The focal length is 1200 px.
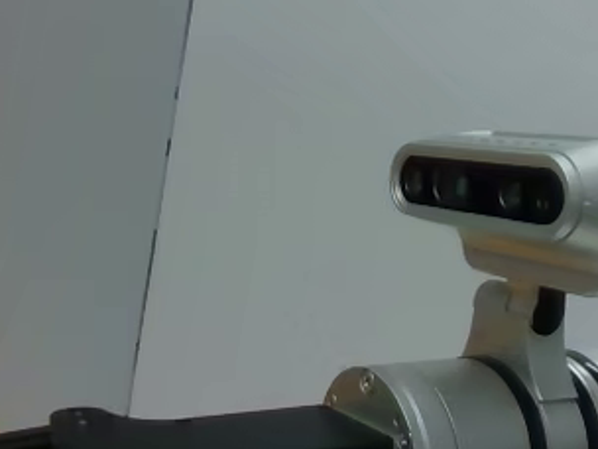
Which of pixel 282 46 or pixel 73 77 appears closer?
pixel 73 77

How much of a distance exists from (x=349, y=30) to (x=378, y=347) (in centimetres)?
23.5

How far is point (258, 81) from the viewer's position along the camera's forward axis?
91.1cm

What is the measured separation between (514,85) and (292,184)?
175 millimetres

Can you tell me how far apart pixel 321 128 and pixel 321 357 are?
0.170m

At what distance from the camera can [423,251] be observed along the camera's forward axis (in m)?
0.875

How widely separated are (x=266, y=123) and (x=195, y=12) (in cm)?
10.5

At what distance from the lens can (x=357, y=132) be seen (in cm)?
88.9

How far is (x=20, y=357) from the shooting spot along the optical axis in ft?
2.495

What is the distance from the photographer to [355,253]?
0.888 m

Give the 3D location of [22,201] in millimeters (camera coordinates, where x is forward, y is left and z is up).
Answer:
(734, 171, 14)

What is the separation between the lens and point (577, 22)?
848 mm

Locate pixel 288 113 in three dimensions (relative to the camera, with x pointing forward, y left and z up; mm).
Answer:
(904, 8, 84)

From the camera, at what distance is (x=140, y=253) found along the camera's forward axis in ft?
2.989

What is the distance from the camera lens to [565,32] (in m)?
0.850

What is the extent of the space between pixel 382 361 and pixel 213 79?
250mm

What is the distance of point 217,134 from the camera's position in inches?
36.17

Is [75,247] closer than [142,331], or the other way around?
[75,247]

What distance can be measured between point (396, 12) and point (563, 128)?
0.146 meters

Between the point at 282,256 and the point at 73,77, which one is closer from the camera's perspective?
the point at 73,77

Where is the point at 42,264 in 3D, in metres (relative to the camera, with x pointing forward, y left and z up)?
(0.770, 0.167, -0.026)
